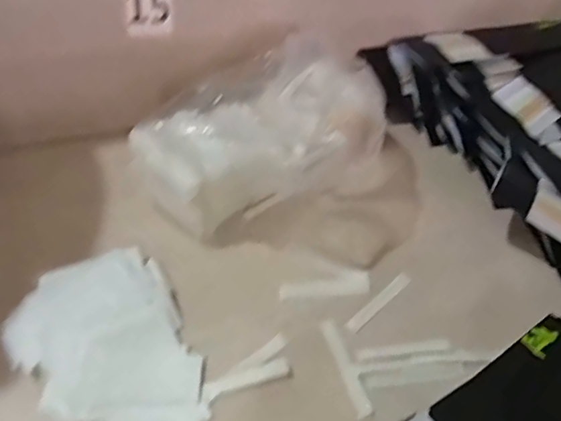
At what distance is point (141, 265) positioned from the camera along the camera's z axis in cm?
48.6

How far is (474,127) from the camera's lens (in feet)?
2.03

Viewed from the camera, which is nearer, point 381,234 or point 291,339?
point 291,339

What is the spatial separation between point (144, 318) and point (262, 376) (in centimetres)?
11.9

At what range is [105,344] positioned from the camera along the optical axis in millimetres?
430

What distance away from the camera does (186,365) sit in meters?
0.43

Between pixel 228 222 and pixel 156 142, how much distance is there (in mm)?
115

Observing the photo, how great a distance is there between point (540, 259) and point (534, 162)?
0.11m

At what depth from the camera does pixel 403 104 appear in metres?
0.67

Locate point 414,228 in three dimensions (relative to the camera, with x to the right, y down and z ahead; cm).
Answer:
(15.2, 2.1, 55.9)

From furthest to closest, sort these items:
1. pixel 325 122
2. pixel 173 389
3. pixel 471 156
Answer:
pixel 471 156
pixel 325 122
pixel 173 389

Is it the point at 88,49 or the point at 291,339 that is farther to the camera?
the point at 88,49

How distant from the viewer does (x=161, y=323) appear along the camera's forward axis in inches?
17.76

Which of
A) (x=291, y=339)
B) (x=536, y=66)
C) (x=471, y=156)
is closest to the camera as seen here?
(x=291, y=339)

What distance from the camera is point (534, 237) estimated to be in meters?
0.54

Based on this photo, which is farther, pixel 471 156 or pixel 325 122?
pixel 471 156

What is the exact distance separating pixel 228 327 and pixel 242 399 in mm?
74

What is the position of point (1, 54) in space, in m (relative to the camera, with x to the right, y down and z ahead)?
(-0.301, -0.168, 0.535)

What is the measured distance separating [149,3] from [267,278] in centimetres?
31.8

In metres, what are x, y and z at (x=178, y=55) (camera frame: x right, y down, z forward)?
(-0.119, -0.181, 0.579)

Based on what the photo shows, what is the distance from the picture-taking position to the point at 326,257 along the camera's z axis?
0.54 m

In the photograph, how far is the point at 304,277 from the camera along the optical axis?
51.4 cm

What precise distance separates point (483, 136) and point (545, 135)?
87 mm
